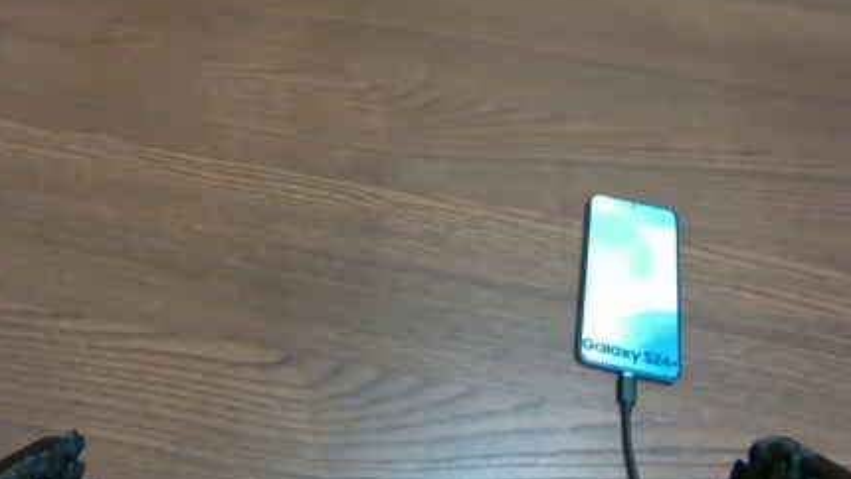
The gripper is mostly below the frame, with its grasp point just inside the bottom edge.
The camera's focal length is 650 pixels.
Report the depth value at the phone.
around 485mm
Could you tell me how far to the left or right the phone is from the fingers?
right: 180mm
